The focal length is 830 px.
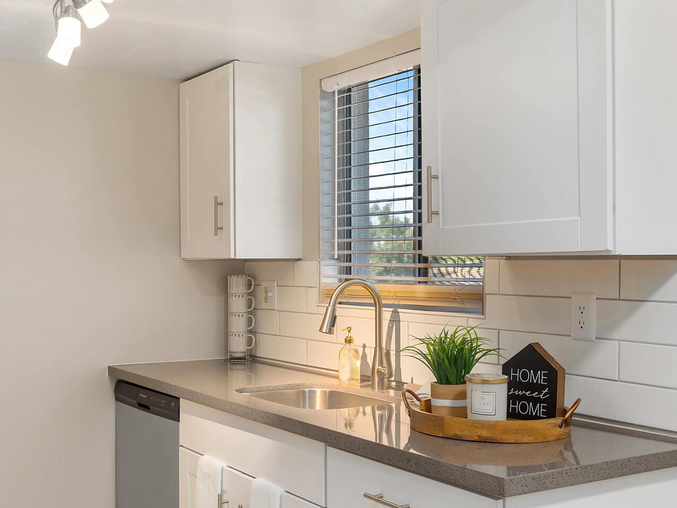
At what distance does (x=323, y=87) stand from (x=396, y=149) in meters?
0.49

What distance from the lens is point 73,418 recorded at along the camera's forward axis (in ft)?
11.1

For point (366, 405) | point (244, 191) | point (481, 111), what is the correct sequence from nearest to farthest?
1. point (481, 111)
2. point (366, 405)
3. point (244, 191)

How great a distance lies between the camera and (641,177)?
2014 mm

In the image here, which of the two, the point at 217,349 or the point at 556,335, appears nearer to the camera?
the point at 556,335

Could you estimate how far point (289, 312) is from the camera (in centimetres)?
359

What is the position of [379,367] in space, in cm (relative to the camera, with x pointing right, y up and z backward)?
(14, -41, -305)

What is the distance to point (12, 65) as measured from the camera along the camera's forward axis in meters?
3.27

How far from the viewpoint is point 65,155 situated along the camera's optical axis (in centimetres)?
340

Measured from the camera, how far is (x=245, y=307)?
3.77 metres

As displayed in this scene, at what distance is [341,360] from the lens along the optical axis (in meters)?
3.13

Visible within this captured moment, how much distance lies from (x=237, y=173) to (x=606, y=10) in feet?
5.66

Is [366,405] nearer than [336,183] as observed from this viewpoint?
Yes

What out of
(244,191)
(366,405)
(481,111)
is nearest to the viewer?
(481,111)

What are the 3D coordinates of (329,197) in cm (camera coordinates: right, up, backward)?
(-4, 23, -343)

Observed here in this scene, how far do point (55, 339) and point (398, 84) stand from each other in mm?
1716

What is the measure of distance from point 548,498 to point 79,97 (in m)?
2.52

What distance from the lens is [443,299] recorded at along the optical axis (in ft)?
9.54

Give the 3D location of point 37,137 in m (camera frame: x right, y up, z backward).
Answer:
(-1.24, 0.48, -3.33)

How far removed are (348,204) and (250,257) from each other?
1.47 feet

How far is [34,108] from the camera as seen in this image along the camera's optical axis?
10.9ft

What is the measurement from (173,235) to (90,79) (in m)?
0.77

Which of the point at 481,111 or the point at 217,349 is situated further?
the point at 217,349
